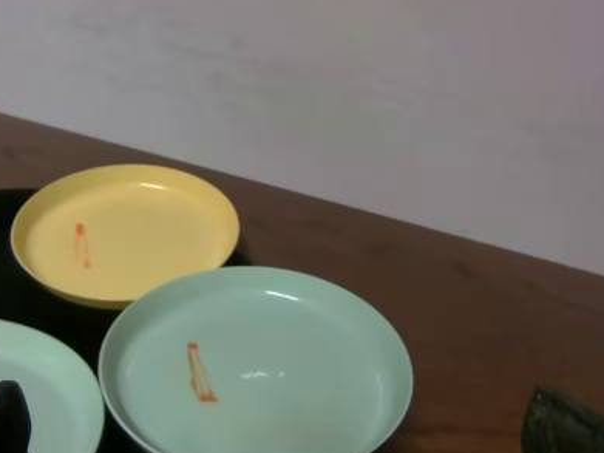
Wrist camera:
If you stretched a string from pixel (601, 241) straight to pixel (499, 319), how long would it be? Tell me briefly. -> About 20.8 cm.
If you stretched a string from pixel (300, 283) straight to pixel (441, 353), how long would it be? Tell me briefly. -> About 12.8 cm.
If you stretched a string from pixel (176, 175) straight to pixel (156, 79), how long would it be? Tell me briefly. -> About 19.4 cm.
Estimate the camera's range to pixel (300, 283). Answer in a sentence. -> That's 37.7 cm.
